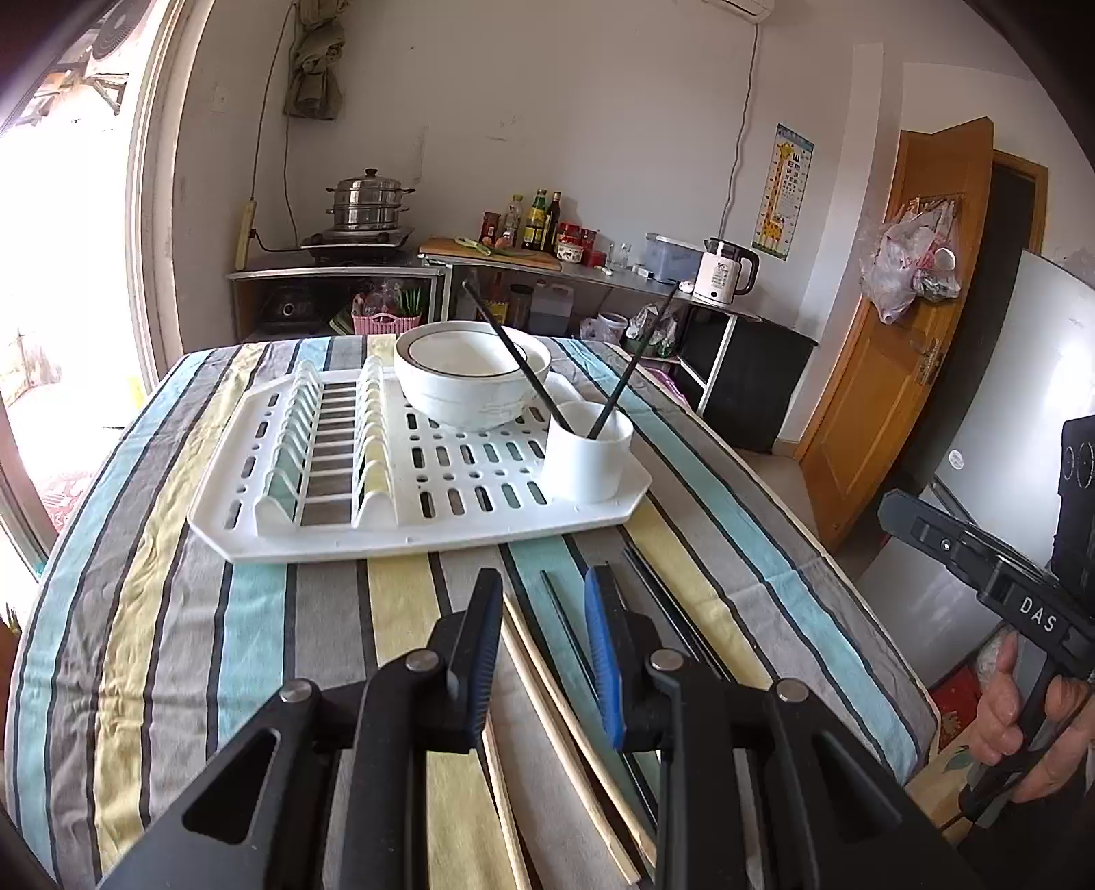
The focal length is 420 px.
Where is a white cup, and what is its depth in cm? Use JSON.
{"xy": [583, 471], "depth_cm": 32.8}
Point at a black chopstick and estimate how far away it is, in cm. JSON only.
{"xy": [648, 798], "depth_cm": 16.9}
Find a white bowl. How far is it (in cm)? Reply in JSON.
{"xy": [473, 363], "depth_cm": 42.9}
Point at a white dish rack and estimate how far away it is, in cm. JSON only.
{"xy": [325, 465], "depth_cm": 33.3}
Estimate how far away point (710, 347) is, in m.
1.578
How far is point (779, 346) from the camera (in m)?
1.699
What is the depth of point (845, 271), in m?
1.446
